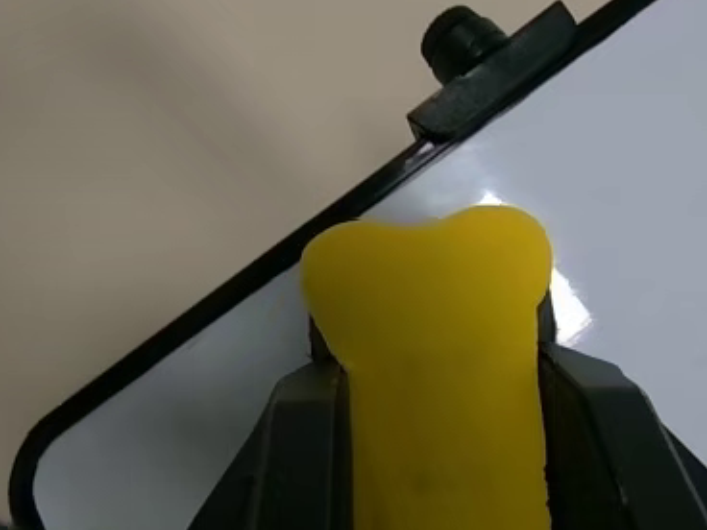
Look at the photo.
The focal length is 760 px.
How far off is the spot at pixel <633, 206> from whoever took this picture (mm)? 122
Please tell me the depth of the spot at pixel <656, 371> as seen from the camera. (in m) 0.113
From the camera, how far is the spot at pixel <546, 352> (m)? 0.096
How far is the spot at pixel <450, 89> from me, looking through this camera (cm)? 13.0
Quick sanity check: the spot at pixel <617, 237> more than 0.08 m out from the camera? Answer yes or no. Yes.
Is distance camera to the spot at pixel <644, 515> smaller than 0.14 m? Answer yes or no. Yes.
